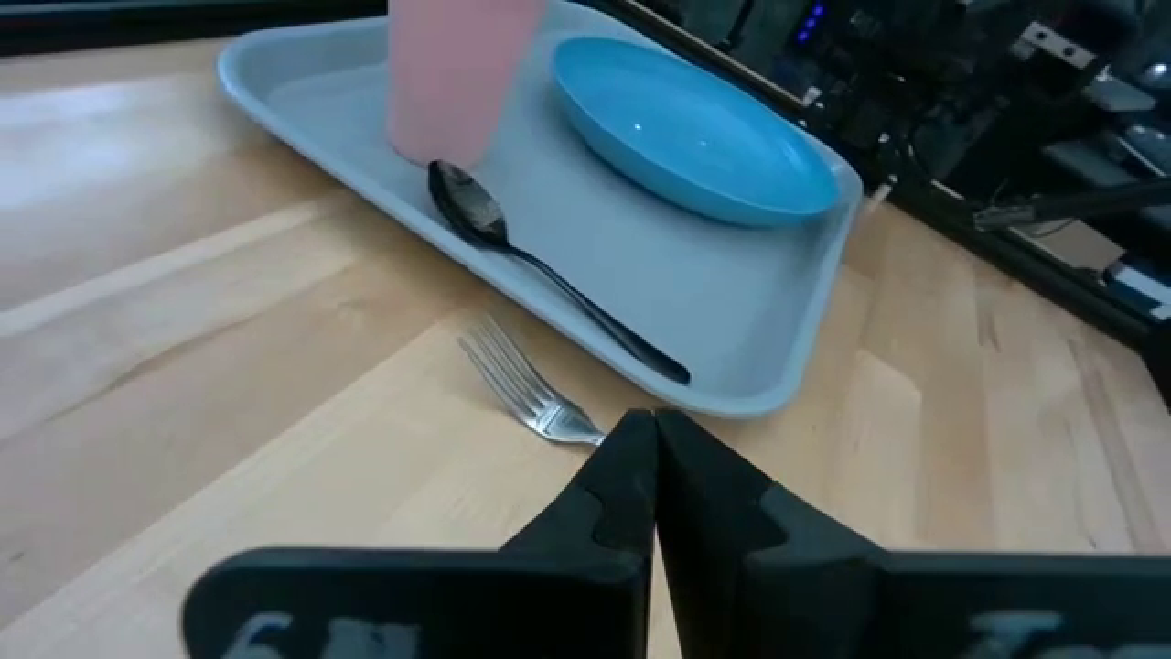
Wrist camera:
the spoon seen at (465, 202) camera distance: 30.6 cm
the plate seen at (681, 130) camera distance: 50.0 cm
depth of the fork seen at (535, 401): 25.0 cm
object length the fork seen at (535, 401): 6.9 cm
